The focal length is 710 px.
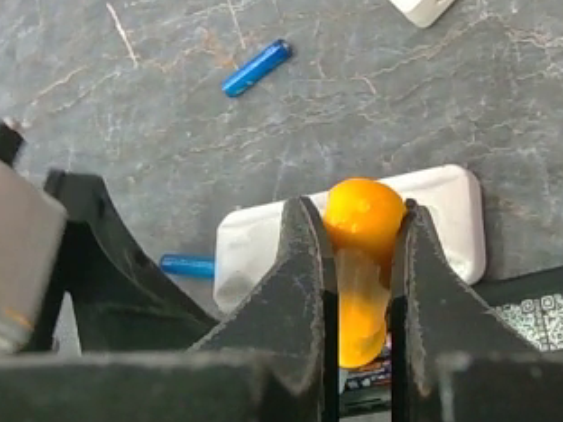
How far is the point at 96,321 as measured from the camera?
0.280m

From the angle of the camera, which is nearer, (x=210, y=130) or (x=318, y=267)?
(x=318, y=267)

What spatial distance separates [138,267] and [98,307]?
21 millimetres

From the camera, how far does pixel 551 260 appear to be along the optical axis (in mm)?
259

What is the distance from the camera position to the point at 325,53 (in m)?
0.352

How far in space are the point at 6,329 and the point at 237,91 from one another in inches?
9.18

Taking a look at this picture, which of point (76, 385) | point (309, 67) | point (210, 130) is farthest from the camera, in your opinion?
point (210, 130)

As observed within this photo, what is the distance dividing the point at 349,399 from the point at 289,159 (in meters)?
0.120

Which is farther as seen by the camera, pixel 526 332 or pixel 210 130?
pixel 210 130

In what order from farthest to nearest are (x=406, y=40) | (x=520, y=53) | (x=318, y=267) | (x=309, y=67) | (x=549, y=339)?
(x=309, y=67), (x=406, y=40), (x=520, y=53), (x=549, y=339), (x=318, y=267)

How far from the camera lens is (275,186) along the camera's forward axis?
353 mm

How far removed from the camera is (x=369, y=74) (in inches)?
13.07

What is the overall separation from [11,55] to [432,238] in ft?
1.601

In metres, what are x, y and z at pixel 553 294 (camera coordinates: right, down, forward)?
(0.095, 0.030, 0.241)

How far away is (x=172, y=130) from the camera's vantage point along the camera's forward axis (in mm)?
411

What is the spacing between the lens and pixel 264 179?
358 millimetres

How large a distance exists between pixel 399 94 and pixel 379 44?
0.031 metres

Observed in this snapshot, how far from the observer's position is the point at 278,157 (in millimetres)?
356

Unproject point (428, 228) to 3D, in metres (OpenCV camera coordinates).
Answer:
(0.029, 0.003, 0.136)

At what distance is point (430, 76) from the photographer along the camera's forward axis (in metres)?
0.310

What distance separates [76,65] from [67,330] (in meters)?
0.180

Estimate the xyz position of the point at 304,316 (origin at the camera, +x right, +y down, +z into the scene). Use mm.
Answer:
(3, 14, 95)
